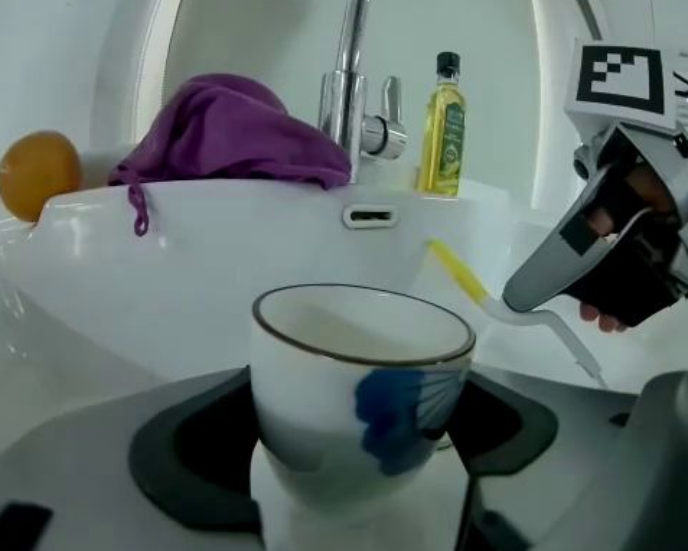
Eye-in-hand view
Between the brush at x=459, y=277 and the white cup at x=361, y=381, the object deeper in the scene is the brush.
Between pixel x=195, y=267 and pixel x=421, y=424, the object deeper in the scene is pixel x=195, y=267.
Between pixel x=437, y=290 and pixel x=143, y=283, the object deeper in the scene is pixel x=437, y=290.
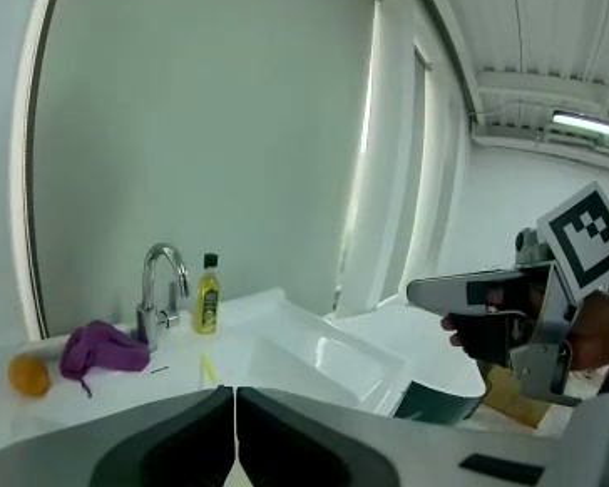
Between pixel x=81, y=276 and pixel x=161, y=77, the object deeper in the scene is pixel x=161, y=77.
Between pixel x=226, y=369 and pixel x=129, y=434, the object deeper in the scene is pixel x=226, y=369.
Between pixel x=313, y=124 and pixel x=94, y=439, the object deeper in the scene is pixel x=313, y=124.
